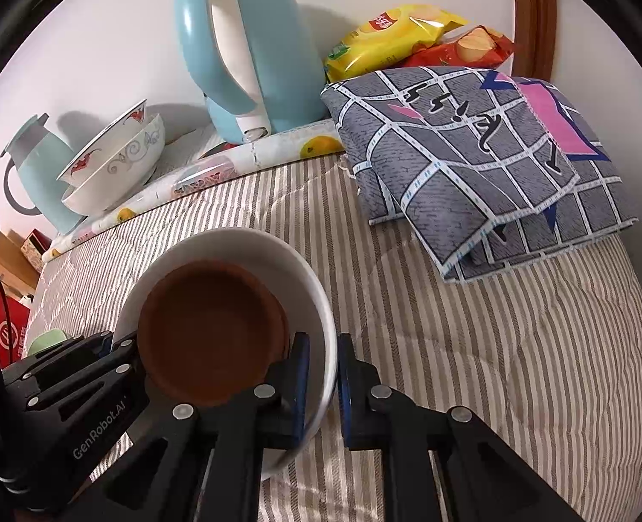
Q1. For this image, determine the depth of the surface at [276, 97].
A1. From the look of it, the surface at [276, 97] is 21.7cm from the camera.

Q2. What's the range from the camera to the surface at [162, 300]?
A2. The scene depth at the surface at [162, 300] is 11.0cm.

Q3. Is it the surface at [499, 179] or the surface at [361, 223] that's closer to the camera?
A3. Weighing the surface at [499, 179] against the surface at [361, 223] for camera distance, the nearer is the surface at [499, 179].

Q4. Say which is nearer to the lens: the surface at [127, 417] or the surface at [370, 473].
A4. In the comparison between the surface at [127, 417] and the surface at [370, 473], the closer to the camera is the surface at [127, 417].

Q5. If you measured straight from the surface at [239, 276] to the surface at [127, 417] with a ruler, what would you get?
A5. A straight line from the surface at [239, 276] to the surface at [127, 417] would be 8.6cm long.

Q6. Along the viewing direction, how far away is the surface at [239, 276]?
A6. The distance between the lens and the surface at [239, 276] is 11.9cm.

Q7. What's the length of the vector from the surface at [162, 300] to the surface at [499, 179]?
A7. Going straight from the surface at [162, 300] to the surface at [499, 179] covers 21.2cm.

